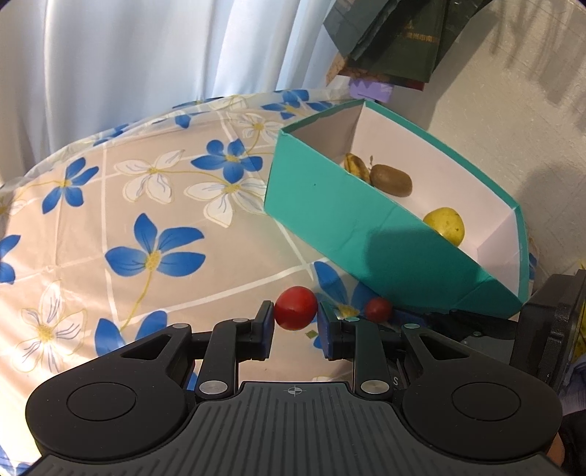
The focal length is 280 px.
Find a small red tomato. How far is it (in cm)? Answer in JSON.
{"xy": [296, 306], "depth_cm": 13.3}
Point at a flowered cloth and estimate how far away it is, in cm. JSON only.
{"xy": [141, 229], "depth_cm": 27.2}
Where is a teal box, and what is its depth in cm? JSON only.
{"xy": [373, 233], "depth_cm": 24.3}
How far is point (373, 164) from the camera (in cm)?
42.5
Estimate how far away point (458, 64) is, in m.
0.440
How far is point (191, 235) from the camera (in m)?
0.282
